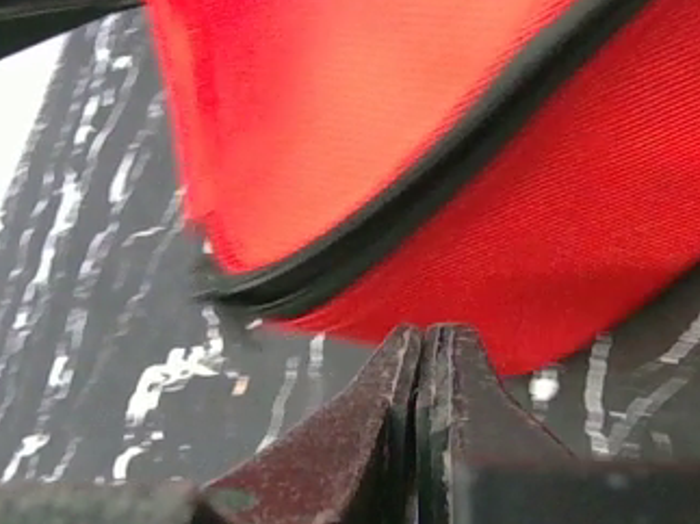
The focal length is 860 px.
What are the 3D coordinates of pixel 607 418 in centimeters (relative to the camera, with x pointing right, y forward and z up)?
(6.5, 21.1, -4.0)

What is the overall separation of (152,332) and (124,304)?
0.03m

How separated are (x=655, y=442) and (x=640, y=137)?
0.09m

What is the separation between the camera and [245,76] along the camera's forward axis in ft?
0.65

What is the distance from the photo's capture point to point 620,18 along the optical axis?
0.426ft

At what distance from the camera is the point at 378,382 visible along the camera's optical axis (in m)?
0.11

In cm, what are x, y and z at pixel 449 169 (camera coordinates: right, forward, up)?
(1.7, 14.6, 1.6)

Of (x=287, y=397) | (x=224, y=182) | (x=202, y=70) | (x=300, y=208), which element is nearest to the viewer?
(x=300, y=208)

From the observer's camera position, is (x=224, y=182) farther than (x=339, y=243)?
Yes

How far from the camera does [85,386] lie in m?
0.42

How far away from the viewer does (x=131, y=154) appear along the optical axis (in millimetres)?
453

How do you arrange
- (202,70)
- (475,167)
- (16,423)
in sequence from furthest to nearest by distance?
(16,423), (202,70), (475,167)

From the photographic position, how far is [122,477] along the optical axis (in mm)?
380

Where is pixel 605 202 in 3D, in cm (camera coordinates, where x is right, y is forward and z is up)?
(5.0, 16.2, 1.2)

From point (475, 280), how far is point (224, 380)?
0.19 meters

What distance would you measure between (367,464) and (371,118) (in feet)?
0.28

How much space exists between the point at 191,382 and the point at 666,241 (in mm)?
228

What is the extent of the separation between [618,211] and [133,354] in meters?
0.28

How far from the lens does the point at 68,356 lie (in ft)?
1.47

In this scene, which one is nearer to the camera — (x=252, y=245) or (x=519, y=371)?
(x=252, y=245)

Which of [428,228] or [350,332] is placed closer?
[428,228]

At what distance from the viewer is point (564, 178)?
155mm

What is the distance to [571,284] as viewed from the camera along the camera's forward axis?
183mm
